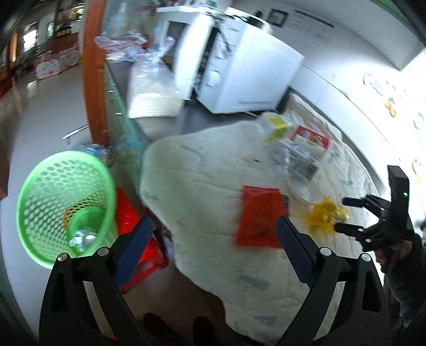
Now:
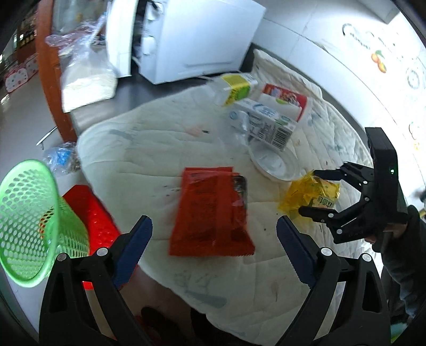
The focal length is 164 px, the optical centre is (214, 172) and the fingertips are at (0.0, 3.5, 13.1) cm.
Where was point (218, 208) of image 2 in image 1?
[271, 215]
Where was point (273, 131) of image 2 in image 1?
[305, 166]
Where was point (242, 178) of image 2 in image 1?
[287, 197]
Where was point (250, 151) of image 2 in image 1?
[288, 180]
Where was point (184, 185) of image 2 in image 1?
[246, 197]
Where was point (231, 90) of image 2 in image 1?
[274, 129]
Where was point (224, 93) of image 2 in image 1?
[269, 131]
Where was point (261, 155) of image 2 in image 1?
[295, 183]
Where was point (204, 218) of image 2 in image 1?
[260, 221]
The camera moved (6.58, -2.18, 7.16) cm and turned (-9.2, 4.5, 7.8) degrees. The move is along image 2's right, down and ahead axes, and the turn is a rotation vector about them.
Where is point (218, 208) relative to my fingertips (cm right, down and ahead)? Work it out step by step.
In image 1: (271, 215)
Lens distortion: too large to triangulate
Depth by eye ≈ 15.7 cm
Right of the camera = (x - centre x) · depth / focal length = (218 - 214) · 15.7 / 164 = 0.4 cm
Down from the camera = (y - centre y) · depth / focal length = (208 - 172) · 15.7 / 164 = 3.4 cm
Offset = (right, down, depth) - fingertips = (0.4, 3.4, 15.7) - (0.0, 3.5, 13.1) = (0.4, -0.1, 2.6) cm
Is that point where the fingertips would close? no
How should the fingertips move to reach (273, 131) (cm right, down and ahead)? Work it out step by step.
In image 1: (305, 166)
Lens distortion: too large to triangulate
Depth by eye ≈ 23.5 cm
Right of the camera ≈ 9.1 cm
Down from the camera ≈ -6.2 cm
Offset = (right, down, depth) - fingertips = (9.1, -6.2, 23.5) - (0.0, 3.5, 13.1) = (9.1, -9.7, 10.4) cm
Is that point where the fingertips would close? no
